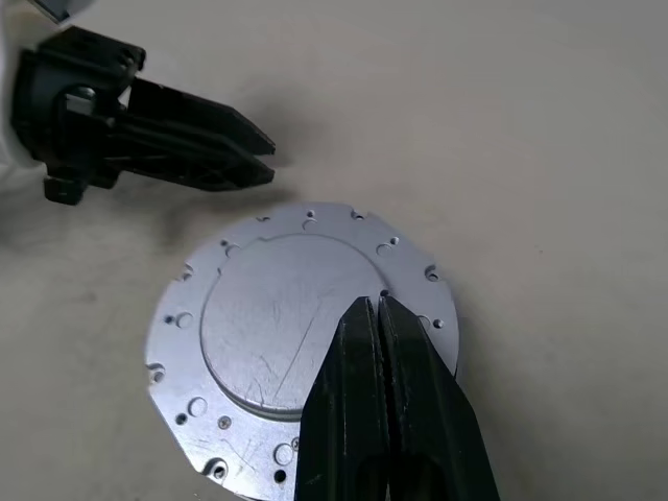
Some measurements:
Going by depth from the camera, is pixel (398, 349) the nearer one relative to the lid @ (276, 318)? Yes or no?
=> yes
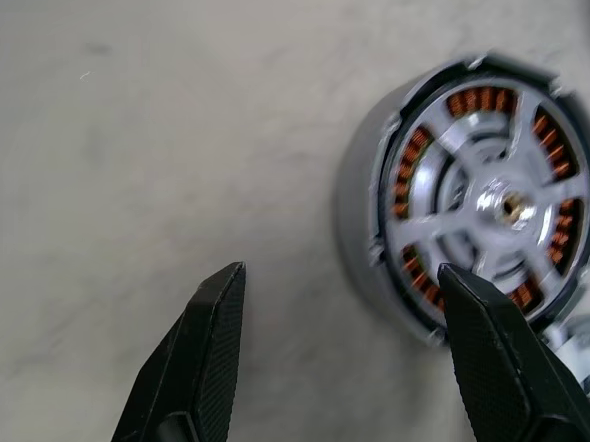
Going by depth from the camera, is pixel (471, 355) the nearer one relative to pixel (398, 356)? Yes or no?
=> yes
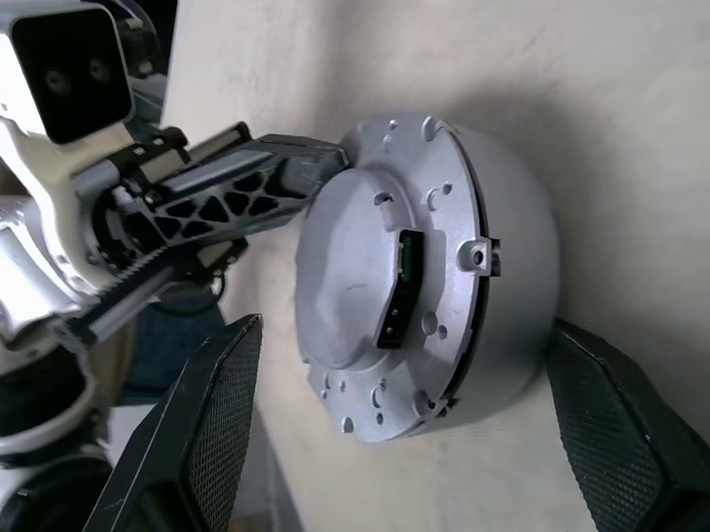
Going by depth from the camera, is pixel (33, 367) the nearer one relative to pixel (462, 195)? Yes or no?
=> no
